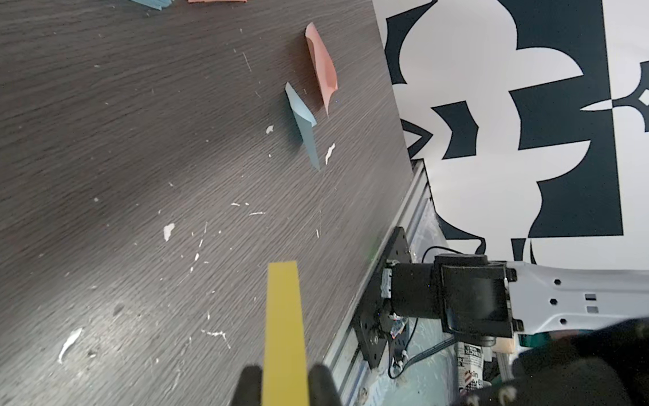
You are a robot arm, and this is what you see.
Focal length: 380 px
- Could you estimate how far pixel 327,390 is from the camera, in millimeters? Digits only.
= 87
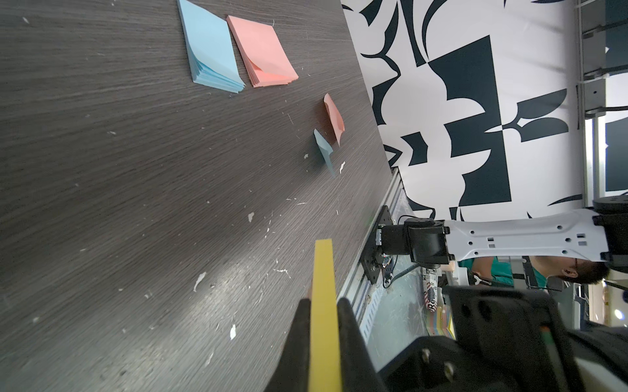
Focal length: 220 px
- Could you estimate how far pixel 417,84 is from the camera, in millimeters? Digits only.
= 623
